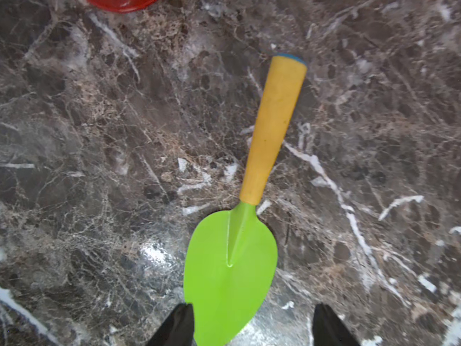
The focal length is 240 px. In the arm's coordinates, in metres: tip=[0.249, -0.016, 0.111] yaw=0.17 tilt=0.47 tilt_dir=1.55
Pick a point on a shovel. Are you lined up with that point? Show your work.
Shovel: at (231, 257)
Where the gripper would land: (241, 248)
Gap right in the image ≈ -0.008 m
Gap up in the image ≈ -0.006 m
Image right, in the arm's axes = (cos(yaw), sin(yaw)) = (cos(0.17), sin(0.17)) = (0.986, 0.169)
Image up, in the arm's axes = (-sin(yaw), cos(yaw)) = (-0.169, 0.986)
Move = gap right × image right + gap up × image up = -0.008 × (0.986, 0.169) + (-0.006) × (-0.169, 0.986) = (-0.007, -0.007) m
New position = tip + move = (0.249, -0.016) + (-0.007, -0.007) = (0.242, -0.023) m
Length of the move = √((-0.007)² + (-0.007)²) = 0.010 m
Lined up (within 0.02 m)? 0.010 < 0.02, so yes
